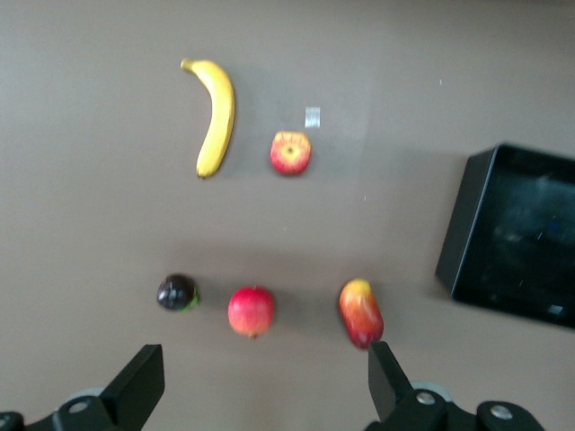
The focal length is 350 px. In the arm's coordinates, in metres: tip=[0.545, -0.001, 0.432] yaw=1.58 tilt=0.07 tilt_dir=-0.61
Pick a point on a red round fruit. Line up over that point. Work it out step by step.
Red round fruit: at (250, 309)
Going straight down, the gripper lands at: (294, 219)
Error right in the image ≈ -0.070 m
Error up in the image ≈ -0.134 m
Image right, in the arm's axes = (cos(yaw), sin(yaw)) = (cos(1.58), sin(1.58)) = (-0.009, 1.000)
Image up, in the arm's axes = (-sin(yaw), cos(yaw)) = (-1.000, -0.009)
Move = error right × image right + error up × image up = -0.070 × (-0.009, 1.000) + (-0.134) × (-1.000, -0.009) = (0.135, -0.069) m
Goal = tip + move = (0.545, -0.001) + (0.135, -0.069) = (0.680, -0.070) m
Length of the move = √(0.135² + (-0.069)²) = 0.152 m
Lined up before the move (within 0.02 m)? 0.152 ≥ 0.02, so no
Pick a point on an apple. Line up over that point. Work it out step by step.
Apple: at (290, 154)
Going straight down, the gripper lands at: (294, 219)
Error right in the image ≈ -0.002 m
Error up in the image ≈ 0.107 m
Image right, in the arm's axes = (cos(yaw), sin(yaw)) = (cos(1.58), sin(1.58)) = (-0.009, 1.000)
Image up, in the arm's axes = (-sin(yaw), cos(yaw)) = (-1.000, -0.009)
Move = error right × image right + error up × image up = -0.002 × (-0.009, 1.000) + 0.107 × (-1.000, -0.009) = (-0.107, -0.003) m
Goal = tip + move = (0.545, -0.001) + (-0.107, -0.003) = (0.438, -0.004) m
Length of the move = √((-0.107)² + (-0.003)²) = 0.107 m
Lined up before the move (within 0.02 m)? 0.107 ≥ 0.02, so no
